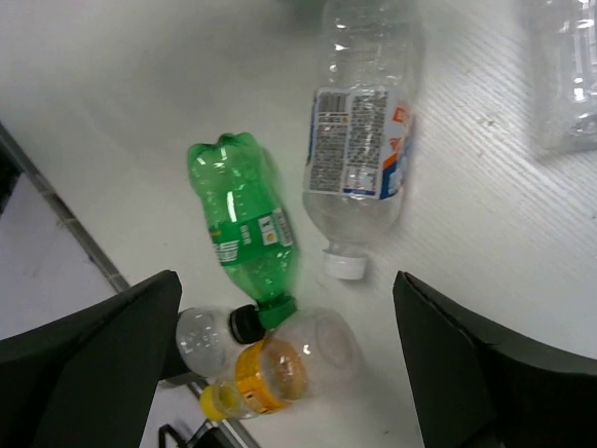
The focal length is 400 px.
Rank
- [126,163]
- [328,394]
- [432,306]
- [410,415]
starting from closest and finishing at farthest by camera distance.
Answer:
1. [432,306]
2. [410,415]
3. [328,394]
4. [126,163]

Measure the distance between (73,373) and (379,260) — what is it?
0.855ft

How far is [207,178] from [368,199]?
129mm

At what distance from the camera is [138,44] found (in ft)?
1.40

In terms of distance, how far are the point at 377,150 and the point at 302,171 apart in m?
0.10

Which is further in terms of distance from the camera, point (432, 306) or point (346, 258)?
point (346, 258)

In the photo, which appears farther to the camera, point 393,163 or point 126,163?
point 126,163

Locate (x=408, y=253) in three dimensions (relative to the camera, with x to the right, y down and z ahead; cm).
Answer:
(8.5, 2.3, 30.8)

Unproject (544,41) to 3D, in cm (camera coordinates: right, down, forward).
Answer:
(16.5, -12.3, 27.0)

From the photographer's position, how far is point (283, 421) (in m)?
0.35

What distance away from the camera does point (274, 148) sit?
1.174 ft

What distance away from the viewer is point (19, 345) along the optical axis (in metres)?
0.08

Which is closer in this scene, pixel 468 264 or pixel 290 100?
pixel 468 264

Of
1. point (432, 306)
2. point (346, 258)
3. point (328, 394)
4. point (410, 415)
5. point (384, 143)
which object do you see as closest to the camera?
point (432, 306)

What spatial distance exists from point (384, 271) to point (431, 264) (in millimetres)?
36

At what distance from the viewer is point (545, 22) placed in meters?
0.27

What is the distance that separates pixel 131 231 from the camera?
1.418ft

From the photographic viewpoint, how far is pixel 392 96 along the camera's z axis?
255 mm

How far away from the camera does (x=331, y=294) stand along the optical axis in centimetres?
33.5

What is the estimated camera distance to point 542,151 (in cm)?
27.0

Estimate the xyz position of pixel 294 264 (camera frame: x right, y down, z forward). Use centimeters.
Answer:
(-0.4, 3.5, 34.9)

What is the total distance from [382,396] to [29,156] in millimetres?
500

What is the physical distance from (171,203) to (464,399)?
0.37 meters
